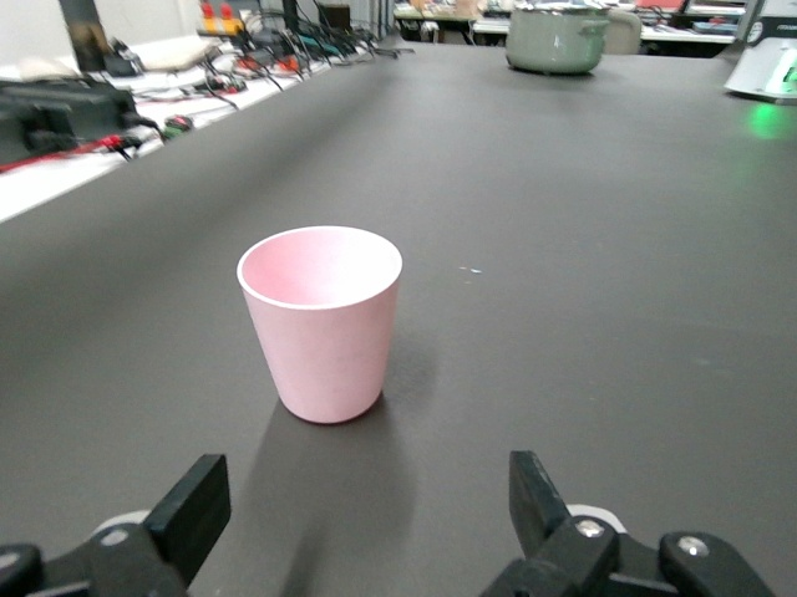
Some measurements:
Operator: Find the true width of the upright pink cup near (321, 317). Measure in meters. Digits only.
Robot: 0.068
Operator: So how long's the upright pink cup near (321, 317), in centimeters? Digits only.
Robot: 10.1
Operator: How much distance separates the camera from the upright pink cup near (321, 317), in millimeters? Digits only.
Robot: 202
